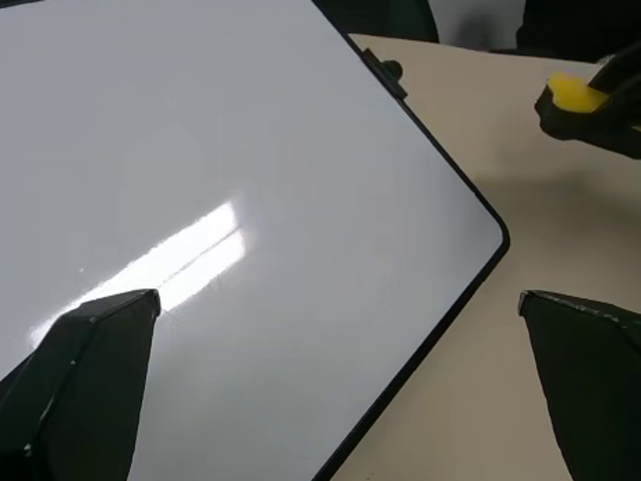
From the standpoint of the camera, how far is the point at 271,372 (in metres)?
0.191

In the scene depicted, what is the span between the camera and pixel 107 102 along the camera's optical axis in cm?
20.3

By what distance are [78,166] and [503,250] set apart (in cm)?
20.5

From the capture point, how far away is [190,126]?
0.717ft

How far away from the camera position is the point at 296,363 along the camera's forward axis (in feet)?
0.649

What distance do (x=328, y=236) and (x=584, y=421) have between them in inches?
6.09

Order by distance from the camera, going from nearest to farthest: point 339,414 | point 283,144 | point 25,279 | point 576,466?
point 576,466
point 25,279
point 339,414
point 283,144

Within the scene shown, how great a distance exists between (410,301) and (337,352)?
46 mm

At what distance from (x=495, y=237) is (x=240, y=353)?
0.517 feet

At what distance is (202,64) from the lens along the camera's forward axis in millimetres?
235

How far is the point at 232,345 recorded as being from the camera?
18.8 cm

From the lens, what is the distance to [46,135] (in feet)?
0.607

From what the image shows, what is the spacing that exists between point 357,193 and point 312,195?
2.5 cm

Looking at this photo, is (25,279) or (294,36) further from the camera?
(294,36)

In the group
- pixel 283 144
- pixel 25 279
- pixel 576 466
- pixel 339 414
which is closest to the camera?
pixel 576 466

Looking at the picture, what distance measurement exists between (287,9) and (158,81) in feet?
0.311

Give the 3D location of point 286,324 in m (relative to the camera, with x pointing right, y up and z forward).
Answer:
(-0.013, -0.031, 0.203)

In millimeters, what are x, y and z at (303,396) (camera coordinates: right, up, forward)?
(-6, -55, 193)

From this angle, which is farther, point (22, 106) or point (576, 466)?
point (22, 106)

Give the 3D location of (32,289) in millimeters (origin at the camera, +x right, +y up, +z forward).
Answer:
(-87, -15, 162)

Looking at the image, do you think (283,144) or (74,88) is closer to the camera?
(74,88)

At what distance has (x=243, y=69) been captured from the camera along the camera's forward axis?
247mm

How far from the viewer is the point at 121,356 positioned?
8.1cm
